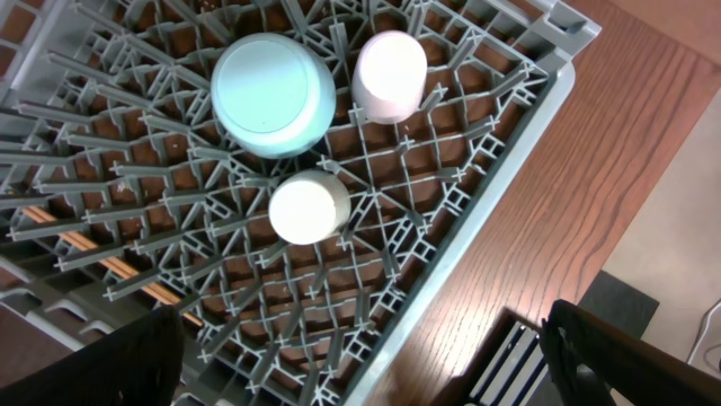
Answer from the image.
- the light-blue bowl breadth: 0.113 metres.
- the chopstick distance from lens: 0.415 metres.
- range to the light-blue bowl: 0.319 metres.
